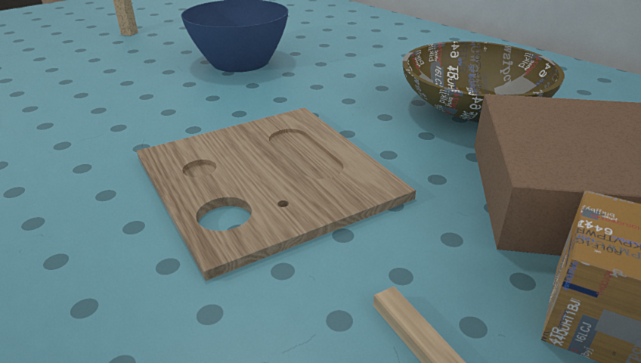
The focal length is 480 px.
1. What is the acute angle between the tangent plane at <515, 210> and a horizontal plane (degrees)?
About 90°.
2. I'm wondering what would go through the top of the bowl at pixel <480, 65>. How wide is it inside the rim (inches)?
About 6 inches.
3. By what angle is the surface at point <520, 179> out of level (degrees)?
About 0°.
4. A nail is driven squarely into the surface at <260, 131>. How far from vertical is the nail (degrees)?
About 0°.
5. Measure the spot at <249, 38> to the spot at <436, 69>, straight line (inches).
About 9 inches.
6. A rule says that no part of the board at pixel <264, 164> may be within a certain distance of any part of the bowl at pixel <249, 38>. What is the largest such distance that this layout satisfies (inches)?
About 5 inches.
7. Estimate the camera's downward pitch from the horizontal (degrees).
About 34°.
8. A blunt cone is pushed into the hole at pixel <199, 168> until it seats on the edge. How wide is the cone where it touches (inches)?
About 1 inch.
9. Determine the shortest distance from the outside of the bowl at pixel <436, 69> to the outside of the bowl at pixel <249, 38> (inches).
About 6 inches.
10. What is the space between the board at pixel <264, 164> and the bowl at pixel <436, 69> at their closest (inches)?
About 4 inches.
